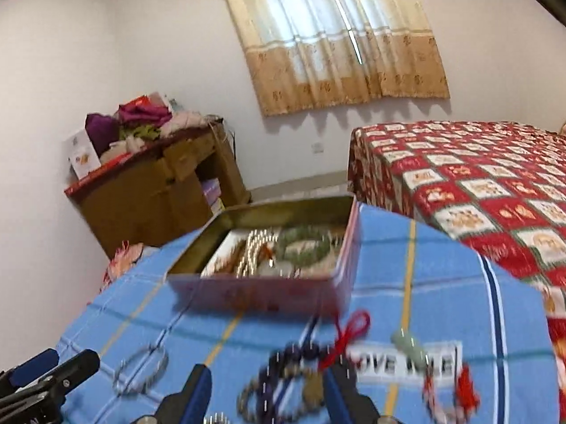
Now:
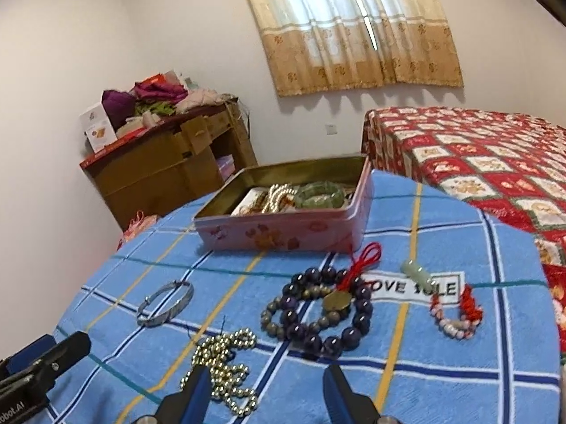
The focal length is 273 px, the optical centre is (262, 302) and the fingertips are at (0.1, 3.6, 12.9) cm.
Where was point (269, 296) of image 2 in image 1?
[246, 373]
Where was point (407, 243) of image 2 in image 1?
[400, 306]
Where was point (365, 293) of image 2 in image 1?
[350, 376]
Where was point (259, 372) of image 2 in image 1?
out of view
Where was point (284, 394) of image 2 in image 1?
out of view
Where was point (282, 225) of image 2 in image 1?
[260, 288]
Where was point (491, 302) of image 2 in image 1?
[491, 383]
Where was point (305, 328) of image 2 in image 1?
[283, 417]
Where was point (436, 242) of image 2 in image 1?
[432, 304]
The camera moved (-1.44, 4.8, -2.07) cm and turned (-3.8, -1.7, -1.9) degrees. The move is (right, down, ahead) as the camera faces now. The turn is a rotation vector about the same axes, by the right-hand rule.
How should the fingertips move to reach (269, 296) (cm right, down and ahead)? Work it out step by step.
In image 1: (246, 373)
Lens distortion: small
Without the rotation = (246, 373) rotated by (3.8, 1.7, 1.9) degrees = (252, 353)
Disparity in y = 353 - 296 = 57 px
Pixels from centre = 353 - 302 = 51 px
Depth = (focal length * move down - pixels from centre * move ahead) / disparity = (273 * 4.8 - 51 * (-2.07)) / 57 = (1310.4 - (-105.57)) / 57 = 1415.97 / 57 = 24.8 cm
Right of the camera = (x - centre x) * depth / focal length = (269 - 262) * 24.8 / 273 = 0.6 cm
Down from the camera = (y - centre y) * depth / focal length = (296 - 302) * 24.8 / 273 = -0.5 cm
Offset = (right, down, depth) - fingertips = (0.6, -0.5, 24.8) - (0.1, 3.6, 12.9) = (0.5, -4.1, 11.9) cm
Would the fingertips close on that exact spot? no
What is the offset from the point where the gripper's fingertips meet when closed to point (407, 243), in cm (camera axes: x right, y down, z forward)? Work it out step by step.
In image 1: (400, 306)
Lens distortion: too large to triangulate
Estimated depth ≈ 22.6 cm
Right of the camera ≈ 13.6 cm
Down from the camera ≈ -5.5 cm
Offset = (right, down, depth) - fingertips = (13.6, -5.5, 22.6) - (0.1, 3.6, 12.9) = (13.5, -9.1, 9.7) cm
Would the fingertips close on that exact spot? no
